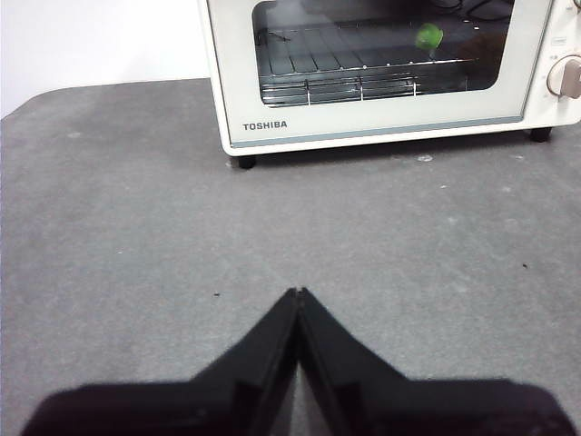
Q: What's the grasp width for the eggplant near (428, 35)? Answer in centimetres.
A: Roughly 2.3cm.
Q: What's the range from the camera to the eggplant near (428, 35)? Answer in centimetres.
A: Roughly 36.5cm.
